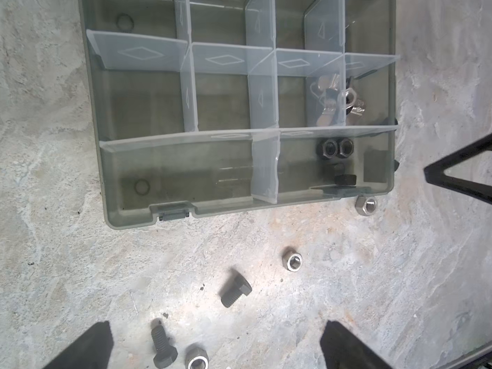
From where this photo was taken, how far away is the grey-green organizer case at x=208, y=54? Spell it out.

Twenty centimetres.

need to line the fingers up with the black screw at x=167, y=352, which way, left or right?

Left.

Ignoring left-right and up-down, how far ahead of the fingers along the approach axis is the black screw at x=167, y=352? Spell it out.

Nine centimetres.

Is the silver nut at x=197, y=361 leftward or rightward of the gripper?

Left.

